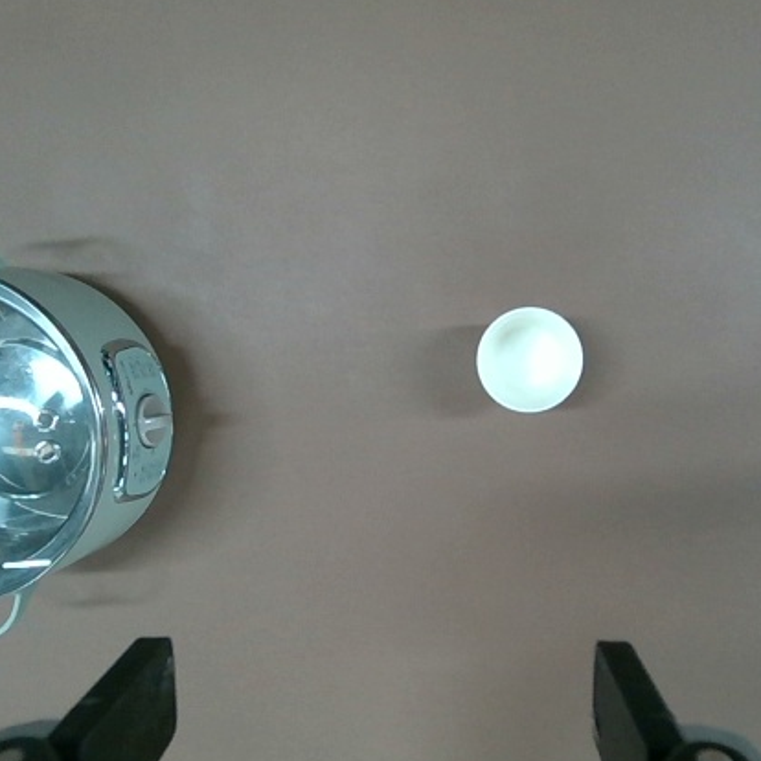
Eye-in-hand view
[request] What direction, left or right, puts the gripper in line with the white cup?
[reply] In this image, the white cup sits on the gripper's right.
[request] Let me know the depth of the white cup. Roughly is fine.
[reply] Measured from the camera, the white cup is 562 mm away.
